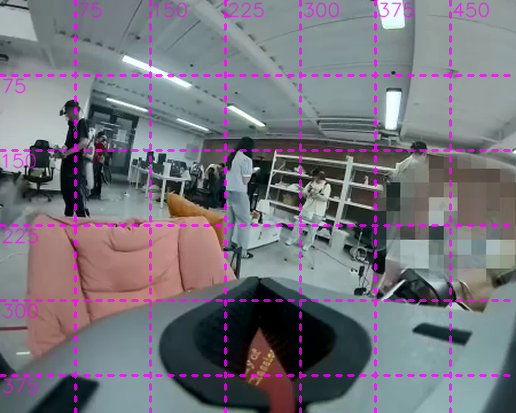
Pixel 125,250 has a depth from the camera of 0.48m.
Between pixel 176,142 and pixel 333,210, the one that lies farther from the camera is pixel 176,142.
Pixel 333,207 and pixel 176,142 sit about 4.99m from each other.
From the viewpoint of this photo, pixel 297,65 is 2.15m away.
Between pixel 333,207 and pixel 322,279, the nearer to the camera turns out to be pixel 322,279.
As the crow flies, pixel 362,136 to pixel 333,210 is 1.89m.
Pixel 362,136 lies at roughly 3.55m from the camera.
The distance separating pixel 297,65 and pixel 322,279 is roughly 3.17m.
